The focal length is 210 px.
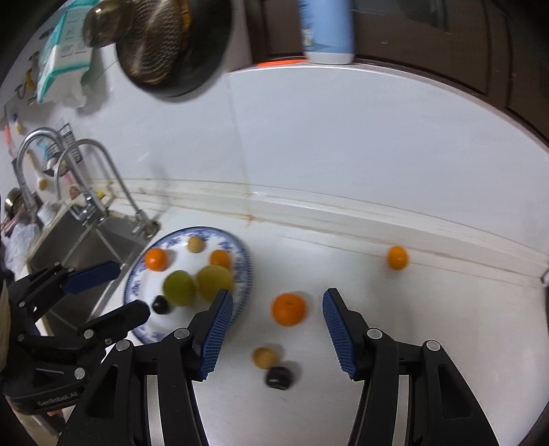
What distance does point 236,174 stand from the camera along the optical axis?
1.096 ft

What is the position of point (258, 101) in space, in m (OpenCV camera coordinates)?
(-0.024, -0.170, 0.228)

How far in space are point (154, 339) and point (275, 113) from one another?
13.15 inches

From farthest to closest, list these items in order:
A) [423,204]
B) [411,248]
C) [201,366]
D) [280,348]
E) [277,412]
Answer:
[411,248] → [423,204] → [280,348] → [277,412] → [201,366]

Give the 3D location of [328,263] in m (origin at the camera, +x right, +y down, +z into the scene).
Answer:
(0.073, 0.040, 0.299)

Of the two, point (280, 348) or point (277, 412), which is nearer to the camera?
point (277, 412)

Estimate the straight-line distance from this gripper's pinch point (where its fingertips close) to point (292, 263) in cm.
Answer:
17.7

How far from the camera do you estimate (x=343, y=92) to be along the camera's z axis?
0.615 ft

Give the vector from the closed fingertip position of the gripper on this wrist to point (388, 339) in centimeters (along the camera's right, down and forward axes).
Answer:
(4.4, 0.5, -6.0)

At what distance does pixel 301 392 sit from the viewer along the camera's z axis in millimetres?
184

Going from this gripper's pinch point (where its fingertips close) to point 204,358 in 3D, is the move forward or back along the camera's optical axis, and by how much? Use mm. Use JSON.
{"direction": "back", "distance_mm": 63}

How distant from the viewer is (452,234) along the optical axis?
0.25 metres

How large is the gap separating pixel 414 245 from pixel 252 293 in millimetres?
262

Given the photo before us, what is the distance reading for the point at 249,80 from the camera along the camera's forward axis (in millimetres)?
208

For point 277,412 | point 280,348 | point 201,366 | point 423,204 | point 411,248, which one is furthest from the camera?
point 411,248

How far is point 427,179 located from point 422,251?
0.13m

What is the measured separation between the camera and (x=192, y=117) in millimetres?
272

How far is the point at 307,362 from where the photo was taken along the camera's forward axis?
20.8cm

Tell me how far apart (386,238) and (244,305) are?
235 millimetres

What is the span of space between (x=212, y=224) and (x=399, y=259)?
1.046 ft

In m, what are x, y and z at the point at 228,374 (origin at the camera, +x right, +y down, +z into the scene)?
(-0.057, 0.161, 0.203)

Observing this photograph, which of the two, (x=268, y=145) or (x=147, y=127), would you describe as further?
(x=147, y=127)

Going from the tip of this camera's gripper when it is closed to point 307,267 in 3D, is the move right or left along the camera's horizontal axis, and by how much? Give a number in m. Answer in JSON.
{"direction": "right", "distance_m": 0.042}

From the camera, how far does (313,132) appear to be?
9.46 inches

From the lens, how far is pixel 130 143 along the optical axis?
0.35 metres

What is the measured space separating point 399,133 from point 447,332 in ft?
0.88

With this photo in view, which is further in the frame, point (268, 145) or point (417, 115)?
point (268, 145)
